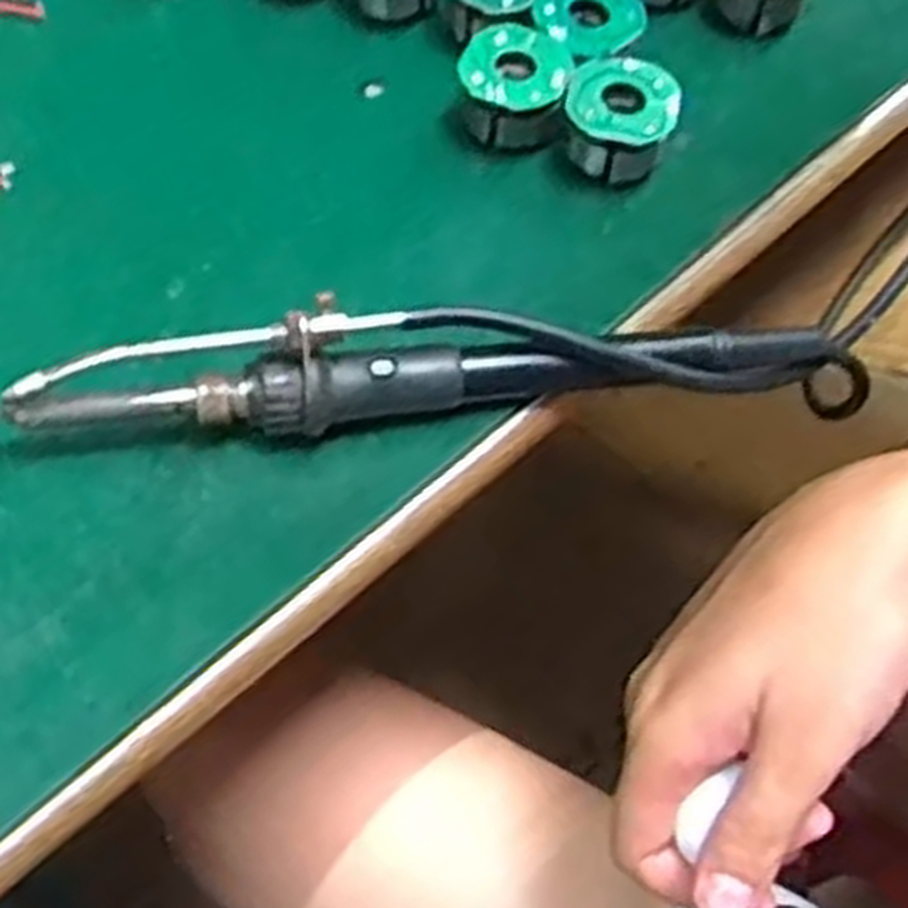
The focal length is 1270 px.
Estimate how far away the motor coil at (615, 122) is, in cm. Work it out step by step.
Opposite edges: (622, 56), (622, 187)
Real span ~ 3.7 cm
Span in pixels = 187 - 56 = 131 px
Depth = focal length * real span / span in pixels = 1270 * 3.7 / 131 = 35.9 cm
